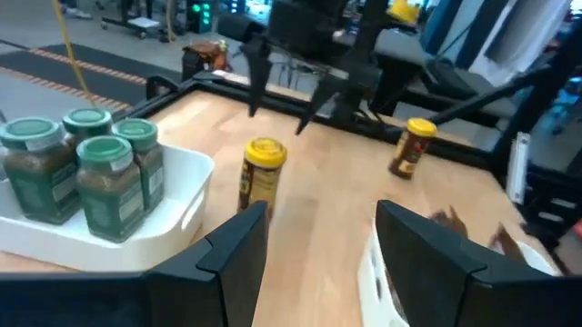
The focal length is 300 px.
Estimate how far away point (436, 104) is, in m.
0.89
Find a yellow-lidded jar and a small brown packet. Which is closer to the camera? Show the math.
Yellow-lidded jar: at (265, 151), depth ≈ 33.3 cm
Small brown packet: at (504, 245), depth ≈ 26.9 cm
Comparison: 26.9 < 33.3
Answer: small brown packet
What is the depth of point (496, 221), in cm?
50.8
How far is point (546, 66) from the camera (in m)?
0.55
